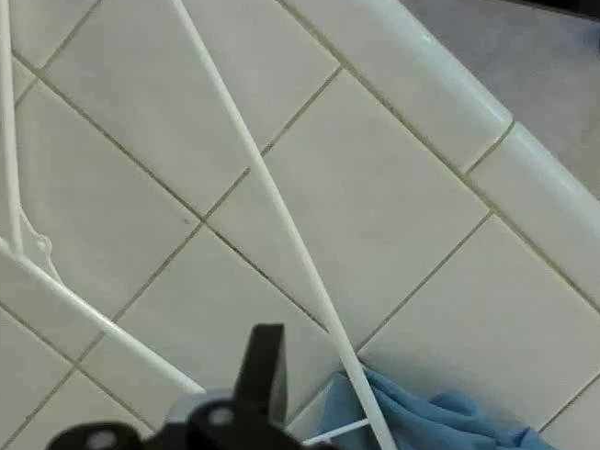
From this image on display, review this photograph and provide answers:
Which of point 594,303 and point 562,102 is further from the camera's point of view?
point 562,102

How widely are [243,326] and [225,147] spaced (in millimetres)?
99

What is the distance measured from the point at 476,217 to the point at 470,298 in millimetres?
46

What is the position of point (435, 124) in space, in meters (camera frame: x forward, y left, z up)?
(0.356, -0.072, 0.053)

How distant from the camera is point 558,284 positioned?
0.364m

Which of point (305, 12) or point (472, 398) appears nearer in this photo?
point (305, 12)

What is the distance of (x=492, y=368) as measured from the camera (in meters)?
0.373

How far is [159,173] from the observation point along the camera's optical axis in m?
0.369

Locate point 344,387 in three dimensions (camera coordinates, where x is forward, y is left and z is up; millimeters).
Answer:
(356, -24, -87)

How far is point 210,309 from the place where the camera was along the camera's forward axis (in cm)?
37.8

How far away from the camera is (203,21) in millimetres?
357

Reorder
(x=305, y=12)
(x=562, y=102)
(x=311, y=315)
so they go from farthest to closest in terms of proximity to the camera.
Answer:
(x=562, y=102)
(x=311, y=315)
(x=305, y=12)

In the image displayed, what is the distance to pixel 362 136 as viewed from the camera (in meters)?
0.360

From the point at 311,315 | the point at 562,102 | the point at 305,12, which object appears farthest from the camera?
the point at 562,102

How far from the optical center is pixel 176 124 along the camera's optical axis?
365mm

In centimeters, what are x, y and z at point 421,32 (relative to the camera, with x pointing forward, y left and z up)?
(35.4, -6.3, 10.0)

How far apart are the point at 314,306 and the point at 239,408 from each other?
0.849ft

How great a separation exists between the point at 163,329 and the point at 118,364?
0.109 ft

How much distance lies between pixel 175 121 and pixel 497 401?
0.237 metres

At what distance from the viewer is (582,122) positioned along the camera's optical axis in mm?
1147

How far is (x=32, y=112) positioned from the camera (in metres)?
0.368

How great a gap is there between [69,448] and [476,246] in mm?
291
